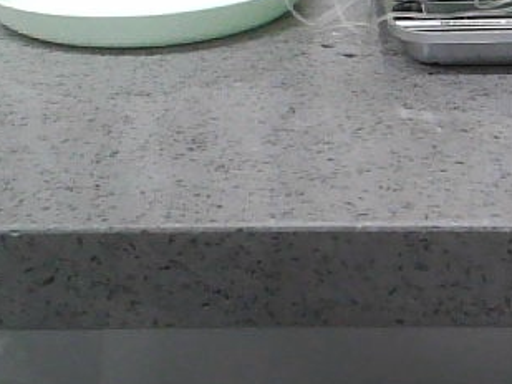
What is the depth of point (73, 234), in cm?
25.8
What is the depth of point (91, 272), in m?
0.262
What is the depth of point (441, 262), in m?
0.261
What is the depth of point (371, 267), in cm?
26.2
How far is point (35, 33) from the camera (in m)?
0.399
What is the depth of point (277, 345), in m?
0.296
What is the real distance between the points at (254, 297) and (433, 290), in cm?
5.8
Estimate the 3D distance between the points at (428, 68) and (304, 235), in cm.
14.1
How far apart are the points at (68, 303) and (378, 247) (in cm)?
10.4
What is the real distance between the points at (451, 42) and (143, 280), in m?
0.169
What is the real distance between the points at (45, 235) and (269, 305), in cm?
7.4
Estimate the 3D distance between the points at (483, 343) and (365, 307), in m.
0.056
